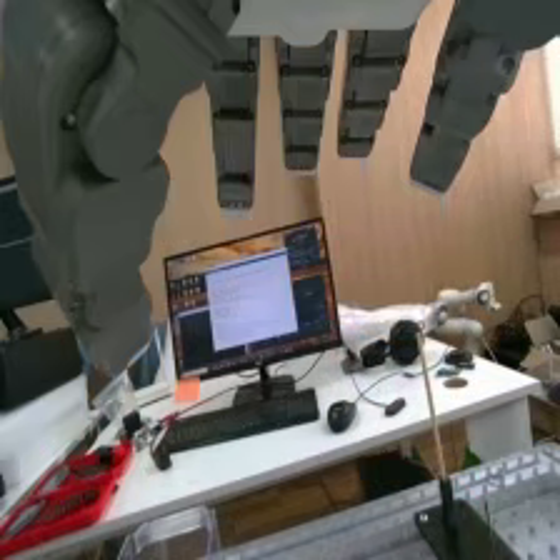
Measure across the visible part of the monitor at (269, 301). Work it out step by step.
Physical span ≈ 52.6 cm
Edges: (170, 317), (333, 291)
Span in the image = √((333 − 170)² + (317 − 291)²) = 165 px
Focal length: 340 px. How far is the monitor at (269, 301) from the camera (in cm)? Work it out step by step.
Distance from the camera = focal length × physical span / span in the image = 340 × 52.6 / 165 = 108.4 cm
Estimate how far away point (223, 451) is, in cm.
83.4
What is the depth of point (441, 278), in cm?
278.7
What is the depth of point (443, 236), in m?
2.786
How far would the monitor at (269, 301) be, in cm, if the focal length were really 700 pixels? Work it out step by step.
Distance from the camera = focal length × physical span / span in the image = 700 × 52.6 / 165 = 223.2 cm
